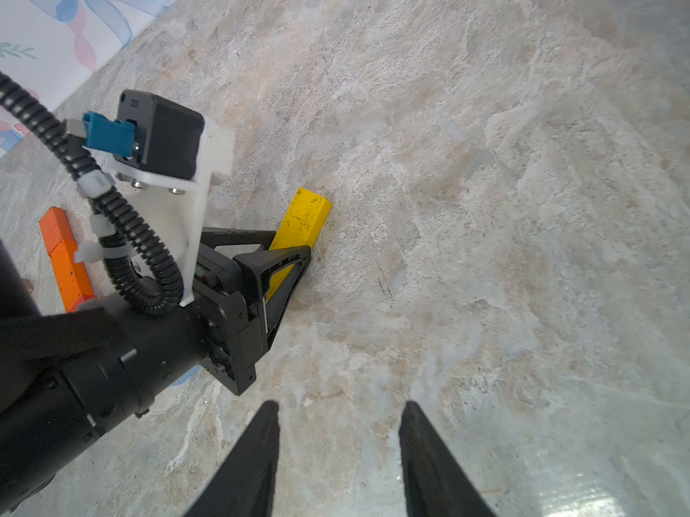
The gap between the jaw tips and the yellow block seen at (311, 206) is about eighteen centimetres.
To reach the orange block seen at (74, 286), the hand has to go left.
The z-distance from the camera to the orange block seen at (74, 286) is thirty-five centimetres.
